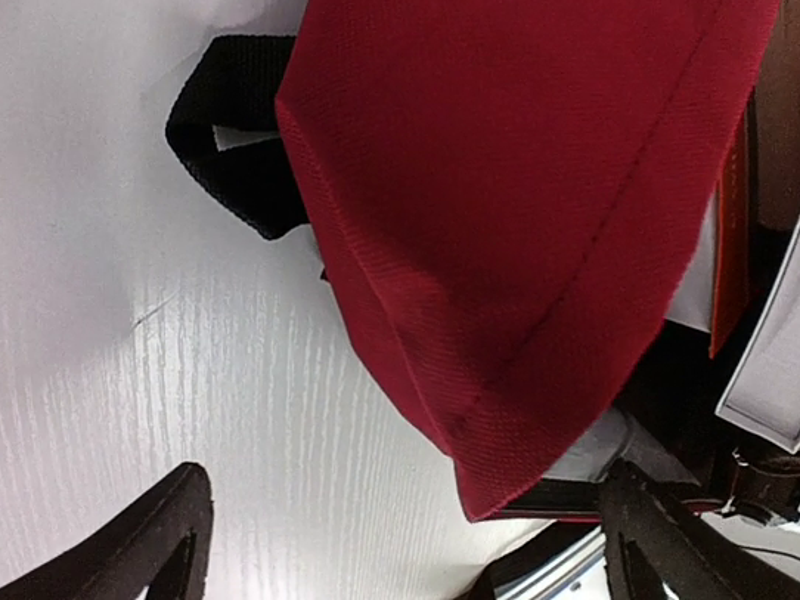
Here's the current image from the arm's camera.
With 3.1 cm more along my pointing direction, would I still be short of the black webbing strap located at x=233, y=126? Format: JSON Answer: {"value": true}
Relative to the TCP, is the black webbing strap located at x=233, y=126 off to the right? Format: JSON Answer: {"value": false}
